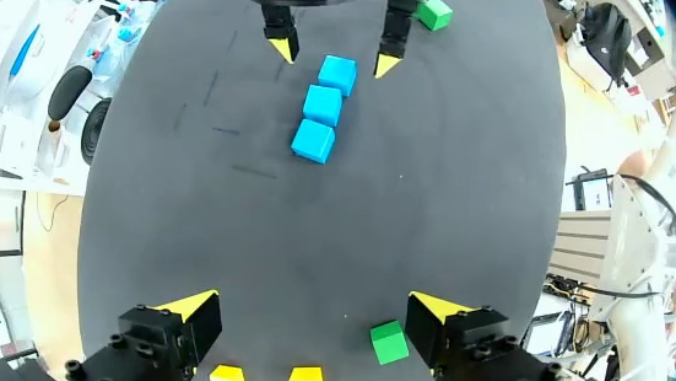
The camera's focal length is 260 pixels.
Is the small blue cube located at (313, 143) small enough across to fit a 2 centimetres opening? Yes or no?
No.
what depth is the green cube located at (389, 342) at
I need it in cm. Round it. Digits only.
21
